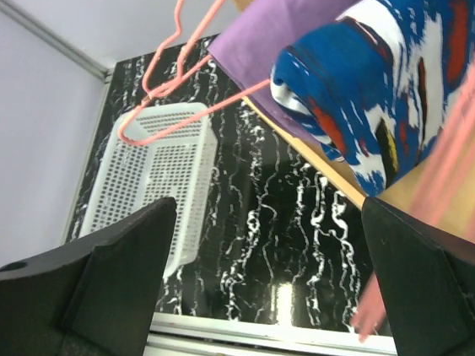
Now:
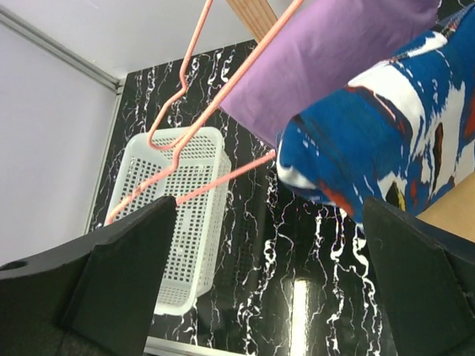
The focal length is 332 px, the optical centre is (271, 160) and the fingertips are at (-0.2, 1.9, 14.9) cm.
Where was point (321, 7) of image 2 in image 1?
out of view
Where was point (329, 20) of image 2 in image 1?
out of view
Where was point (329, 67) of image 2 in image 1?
[313, 23]
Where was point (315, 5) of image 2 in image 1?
out of view
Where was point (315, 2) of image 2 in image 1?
out of view
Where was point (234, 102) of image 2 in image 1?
[224, 51]
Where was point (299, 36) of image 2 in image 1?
out of view
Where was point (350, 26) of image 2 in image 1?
out of view
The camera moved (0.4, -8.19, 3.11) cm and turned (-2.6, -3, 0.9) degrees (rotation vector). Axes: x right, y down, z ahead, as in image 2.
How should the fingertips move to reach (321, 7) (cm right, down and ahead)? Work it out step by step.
Match in image 1: out of view, so can't triangulate
Estimated depth ≈ 30.5 cm
Right of the camera ≈ 4.7 cm
Down from the camera ≈ -14.2 cm
From the fingertips = (right, down, depth) − fingertips = (4.7, -14.2, 30.5) − (-0.2, 1.9, 14.9) = (4.9, -16.1, 15.6) cm
Is that point where the fingertips would close? no
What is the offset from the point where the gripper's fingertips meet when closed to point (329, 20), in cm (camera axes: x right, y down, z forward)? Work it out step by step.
Match in image 1: out of view, so can't triangulate
Estimated depth ≈ 30.2 cm
Right of the camera = (x − centre x) × depth ÷ focal length = (329 − 271) × 30.2 ÷ 332 = 5.3 cm
Down from the camera = (y − centre y) × depth ÷ focal length = (20 − 160) × 30.2 ÷ 332 = -12.7 cm
From the fingertips = (right, down, depth) − fingertips = (5.3, -12.7, 30.2) − (-0.2, 1.9, 14.9) = (5.5, -14.6, 15.3) cm
Is that point where the fingertips would close? no
